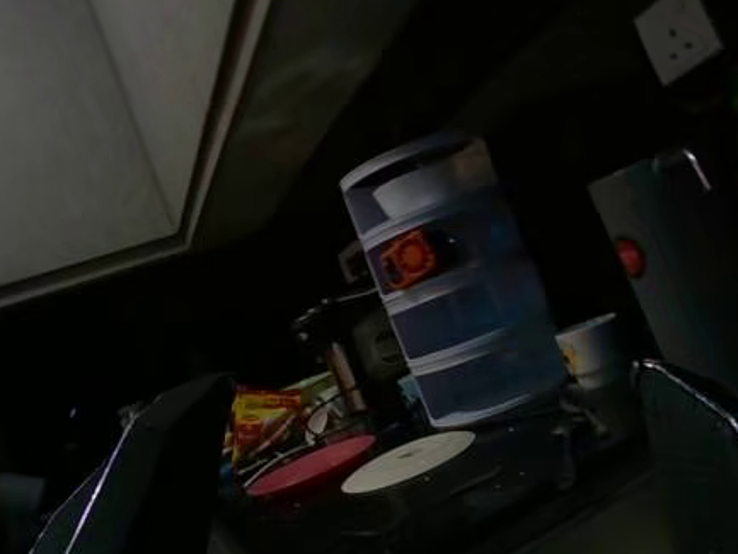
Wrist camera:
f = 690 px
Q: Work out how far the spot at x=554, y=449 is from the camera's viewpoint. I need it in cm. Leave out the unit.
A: 72.3
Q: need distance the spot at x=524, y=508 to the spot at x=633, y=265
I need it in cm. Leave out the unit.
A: 25.9
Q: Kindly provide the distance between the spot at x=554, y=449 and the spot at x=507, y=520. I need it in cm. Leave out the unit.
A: 14.6
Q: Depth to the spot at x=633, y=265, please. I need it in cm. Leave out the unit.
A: 67.8
